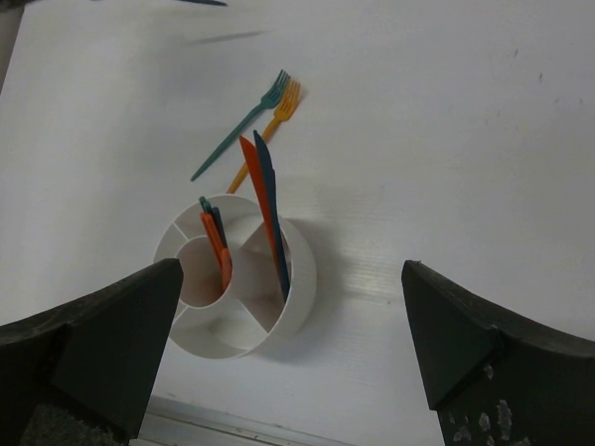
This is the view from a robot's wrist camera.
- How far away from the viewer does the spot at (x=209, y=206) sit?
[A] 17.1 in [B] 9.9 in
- [B]
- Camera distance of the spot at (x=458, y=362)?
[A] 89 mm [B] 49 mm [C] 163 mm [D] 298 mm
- [A]
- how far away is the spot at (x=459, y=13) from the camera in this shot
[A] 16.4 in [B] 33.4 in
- [A]
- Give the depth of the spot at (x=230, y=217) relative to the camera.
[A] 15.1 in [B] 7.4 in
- [A]
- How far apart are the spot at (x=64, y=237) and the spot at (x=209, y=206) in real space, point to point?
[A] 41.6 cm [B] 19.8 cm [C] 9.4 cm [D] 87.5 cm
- [A]
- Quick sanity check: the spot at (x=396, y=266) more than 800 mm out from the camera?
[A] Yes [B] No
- [B]
